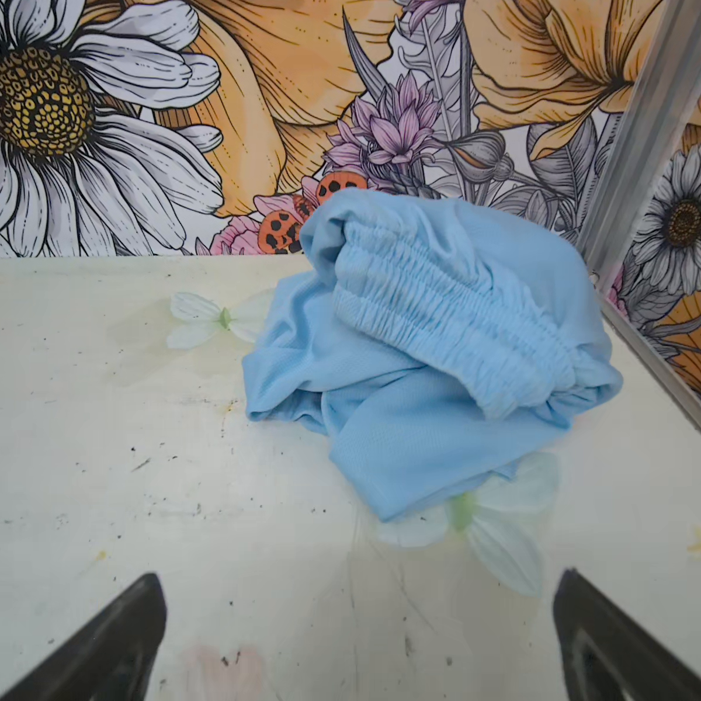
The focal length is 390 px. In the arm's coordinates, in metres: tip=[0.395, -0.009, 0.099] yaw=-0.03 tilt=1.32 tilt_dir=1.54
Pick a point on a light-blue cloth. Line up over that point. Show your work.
Light-blue cloth: pixel (433, 351)
Going straight down, the gripper lands at: (354, 697)
Offset right in the image ≈ 0.039 m
Offset up in the image ≈ 0.110 m
Image right, in the arm's axes = (cos(yaw), sin(yaw)) = (cos(-0.03), sin(-0.03)) = (1.000, -0.030)
Image up, in the arm's axes = (-sin(yaw), cos(yaw)) = (0.030, 1.000)
Move = offset right · image right + offset up · image up = 0.039 · (1.000, -0.030) + 0.110 · (0.030, 1.000) = (0.042, 0.109) m
Goal = tip + move = (0.395, -0.009) + (0.042, 0.109) = (0.437, 0.100) m
Length of the move = √(0.042² + 0.109²) = 0.117 m
Lined up to begin with (within 0.02 m)? 0.117 ≥ 0.02, so no
